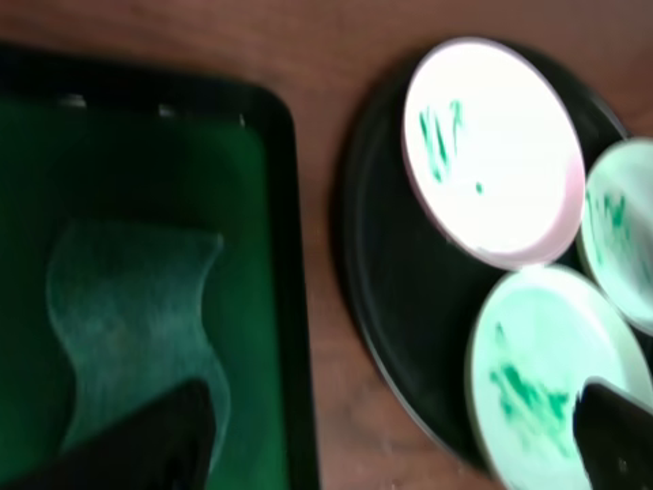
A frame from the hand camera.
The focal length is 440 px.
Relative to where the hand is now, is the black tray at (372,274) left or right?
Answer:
Left
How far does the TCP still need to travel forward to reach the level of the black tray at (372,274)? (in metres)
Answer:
0.185 m
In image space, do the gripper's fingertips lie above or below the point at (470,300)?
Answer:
Below
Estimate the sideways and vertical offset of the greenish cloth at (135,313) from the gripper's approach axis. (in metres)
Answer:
Left by 0.127 m / down by 0.053 m
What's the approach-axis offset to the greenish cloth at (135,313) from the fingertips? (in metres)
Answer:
0.109 m
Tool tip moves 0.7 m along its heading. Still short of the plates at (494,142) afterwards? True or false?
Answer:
False
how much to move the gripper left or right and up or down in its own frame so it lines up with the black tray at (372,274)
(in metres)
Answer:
Left by 0.014 m / down by 0.074 m
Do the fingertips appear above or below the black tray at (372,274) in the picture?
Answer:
Below
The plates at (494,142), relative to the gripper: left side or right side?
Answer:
Right
